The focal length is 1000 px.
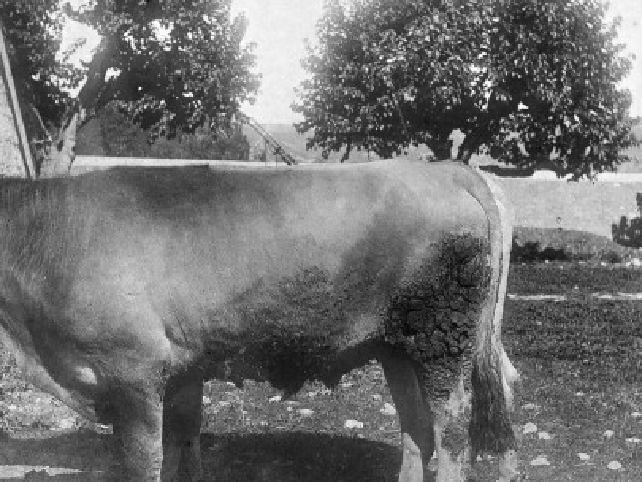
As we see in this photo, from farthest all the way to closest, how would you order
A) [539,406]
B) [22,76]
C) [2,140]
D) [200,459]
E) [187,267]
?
[22,76] → [2,140] → [539,406] → [200,459] → [187,267]

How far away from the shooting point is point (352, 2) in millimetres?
30072

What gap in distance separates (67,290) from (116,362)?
51 cm

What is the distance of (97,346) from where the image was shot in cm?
574

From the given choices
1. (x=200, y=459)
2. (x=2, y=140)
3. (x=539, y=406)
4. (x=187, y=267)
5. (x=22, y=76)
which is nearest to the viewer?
(x=187, y=267)

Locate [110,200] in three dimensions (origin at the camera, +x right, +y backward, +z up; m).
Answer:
(-1.28, -6.02, 0.25)

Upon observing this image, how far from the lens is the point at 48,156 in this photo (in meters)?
24.6

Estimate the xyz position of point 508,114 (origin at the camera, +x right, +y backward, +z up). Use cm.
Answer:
(562, -3016, 379)

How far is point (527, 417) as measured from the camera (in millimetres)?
8838

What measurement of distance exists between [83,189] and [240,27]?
20949 millimetres

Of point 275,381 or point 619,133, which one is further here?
point 619,133

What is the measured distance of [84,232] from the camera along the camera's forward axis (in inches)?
233

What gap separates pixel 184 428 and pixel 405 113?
2354 cm

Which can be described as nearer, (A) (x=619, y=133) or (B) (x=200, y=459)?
(B) (x=200, y=459)

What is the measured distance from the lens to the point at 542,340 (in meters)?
13.3

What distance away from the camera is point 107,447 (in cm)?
779

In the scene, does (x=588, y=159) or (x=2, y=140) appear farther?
(x=588, y=159)

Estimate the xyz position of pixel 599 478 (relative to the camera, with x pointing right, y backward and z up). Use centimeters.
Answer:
(195, -707, -166)

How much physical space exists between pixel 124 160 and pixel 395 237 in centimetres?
2773

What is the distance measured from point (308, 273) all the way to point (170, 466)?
1825 millimetres

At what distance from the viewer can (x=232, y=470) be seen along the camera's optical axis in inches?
290

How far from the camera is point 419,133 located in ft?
100

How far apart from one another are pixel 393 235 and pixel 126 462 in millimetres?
2103
